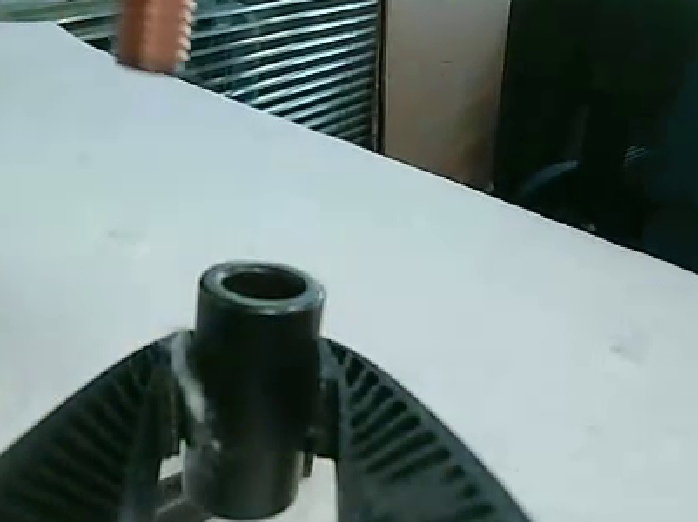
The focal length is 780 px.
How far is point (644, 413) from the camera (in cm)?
32.0
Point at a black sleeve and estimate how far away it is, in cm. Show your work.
Pixel: (258, 385)
Opposite edges: (235, 519), (254, 262)
Size in the image = √((254 − 235)² + (519 − 262)²) = 258 px
True size ≈ 4.2 cm
Depth = focal length × true size ÷ size in the image = 780 × 4.2 ÷ 258 = 12.7 cm
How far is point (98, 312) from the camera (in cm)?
34.1
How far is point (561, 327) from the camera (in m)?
0.364
